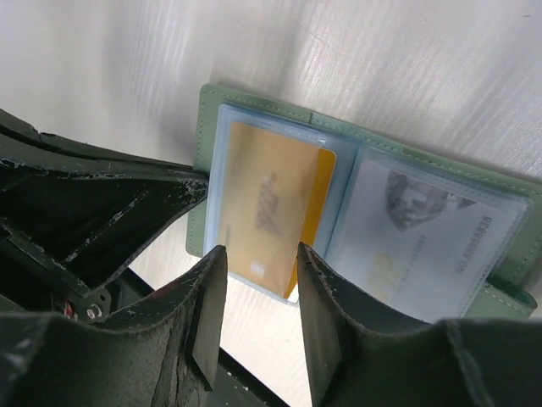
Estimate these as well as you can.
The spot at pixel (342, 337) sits 6.3cm from the camera.
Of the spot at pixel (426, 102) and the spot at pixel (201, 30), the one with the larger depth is the spot at pixel (201, 30).
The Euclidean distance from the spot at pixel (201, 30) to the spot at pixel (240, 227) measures 10.4cm.
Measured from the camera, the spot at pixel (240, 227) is 18.4cm away.
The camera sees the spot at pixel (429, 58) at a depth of 12.3cm.
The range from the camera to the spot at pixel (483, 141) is 12.3cm.
